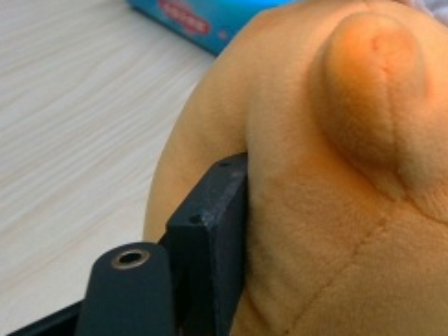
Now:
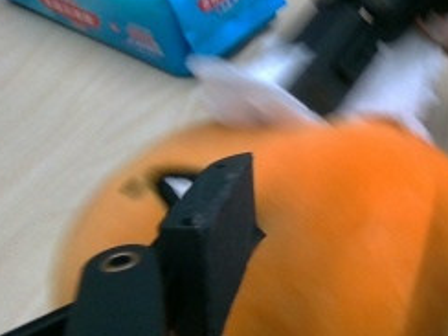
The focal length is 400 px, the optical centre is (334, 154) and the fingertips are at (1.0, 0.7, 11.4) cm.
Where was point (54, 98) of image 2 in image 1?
[156, 94]
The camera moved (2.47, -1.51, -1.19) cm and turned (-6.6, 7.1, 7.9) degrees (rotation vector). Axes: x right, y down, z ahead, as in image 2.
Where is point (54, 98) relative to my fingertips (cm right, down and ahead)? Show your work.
Same point in image 1: (156, 94)
Lens distortion: small
With the camera's turn undone = (156, 94) rotated by (6.6, -7.1, -7.9) degrees = (77, 71)
Shift in y = 71 - 98 = -27 px
Pixels from centre = 71 - 154 = -83 px
Depth = (focal length * move down - pixels from centre * move ahead) / shift = (400 * (-1.51) - (-83) * (-1.19)) / (-27) = (-604 - 98.77) / (-27) = -702.77 / (-27) = 26.0 cm
Right of the camera: about -18.4 cm
Down from the camera: about -3.7 cm
Offset = (right, down, depth) - fingertips = (-18.4, -3.7, 26.0) - (1.0, 0.7, 11.4) = (-19.4, -4.4, 14.6) cm
Would the fingertips close on that exact spot? no
